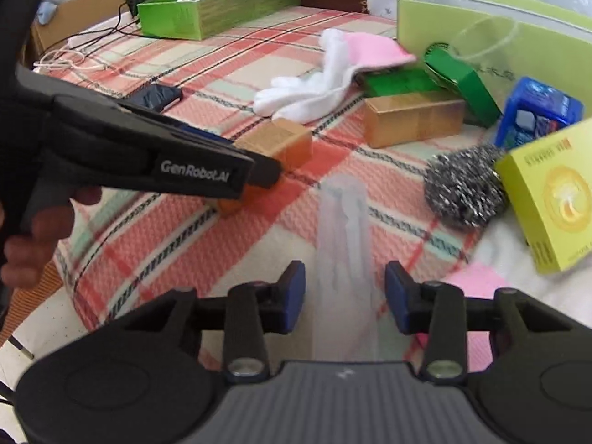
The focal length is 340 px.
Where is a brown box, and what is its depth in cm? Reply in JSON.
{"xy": [411, 117], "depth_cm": 24.3}
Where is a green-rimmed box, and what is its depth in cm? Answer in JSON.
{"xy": [165, 18], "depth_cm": 48.5}
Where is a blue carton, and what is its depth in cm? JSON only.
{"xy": [537, 110], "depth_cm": 19.7}
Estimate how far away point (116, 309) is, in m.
0.15
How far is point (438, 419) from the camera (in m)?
0.04
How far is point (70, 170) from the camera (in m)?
0.08
